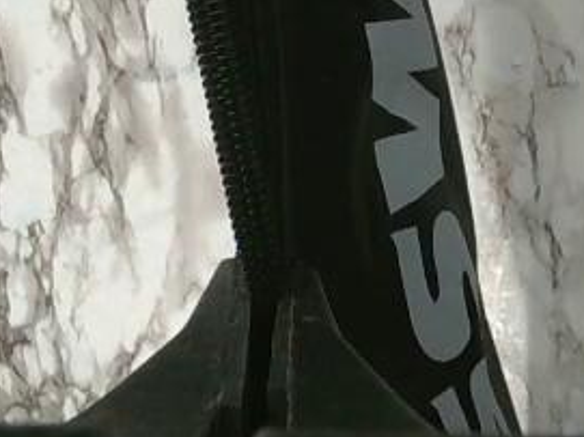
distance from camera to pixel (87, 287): 47.7 cm
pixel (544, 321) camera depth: 38.0 cm
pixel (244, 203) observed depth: 12.6 cm
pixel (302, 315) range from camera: 11.7 cm
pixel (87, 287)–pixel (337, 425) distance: 41.4 cm
